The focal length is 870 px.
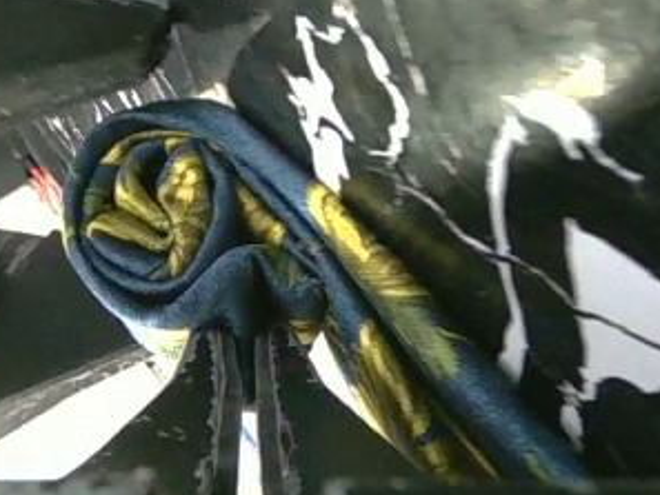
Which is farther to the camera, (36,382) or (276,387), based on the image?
(36,382)

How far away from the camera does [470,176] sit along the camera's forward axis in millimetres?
85

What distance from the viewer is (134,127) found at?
0.499 ft

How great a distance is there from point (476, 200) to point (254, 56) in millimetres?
44

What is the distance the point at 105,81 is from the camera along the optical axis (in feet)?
0.429

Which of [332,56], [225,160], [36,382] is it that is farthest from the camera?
[36,382]

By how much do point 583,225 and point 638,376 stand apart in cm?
1.6

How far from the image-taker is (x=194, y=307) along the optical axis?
13.3cm

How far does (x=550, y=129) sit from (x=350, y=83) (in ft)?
0.104

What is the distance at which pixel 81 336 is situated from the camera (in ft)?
0.609

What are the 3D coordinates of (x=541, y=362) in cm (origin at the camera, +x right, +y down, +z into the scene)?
(2.3, 1.2, 9.7)

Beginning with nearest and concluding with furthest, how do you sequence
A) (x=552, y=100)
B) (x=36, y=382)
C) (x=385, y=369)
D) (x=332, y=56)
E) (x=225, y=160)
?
(x=552, y=100) < (x=332, y=56) < (x=385, y=369) < (x=225, y=160) < (x=36, y=382)

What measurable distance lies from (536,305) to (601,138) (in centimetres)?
2.9

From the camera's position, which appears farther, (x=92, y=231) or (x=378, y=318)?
(x=92, y=231)

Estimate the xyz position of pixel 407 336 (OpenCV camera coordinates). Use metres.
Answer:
(0.010, 0.011, 0.113)

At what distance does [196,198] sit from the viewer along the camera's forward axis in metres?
0.143

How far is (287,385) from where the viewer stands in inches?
4.21

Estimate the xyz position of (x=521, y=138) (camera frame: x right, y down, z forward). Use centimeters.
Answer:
(1.6, -0.9, 7.3)

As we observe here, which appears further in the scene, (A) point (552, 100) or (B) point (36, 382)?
(B) point (36, 382)

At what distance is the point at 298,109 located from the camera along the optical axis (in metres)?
0.114

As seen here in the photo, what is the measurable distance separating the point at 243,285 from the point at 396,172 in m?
0.042

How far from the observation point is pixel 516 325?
0.096 m
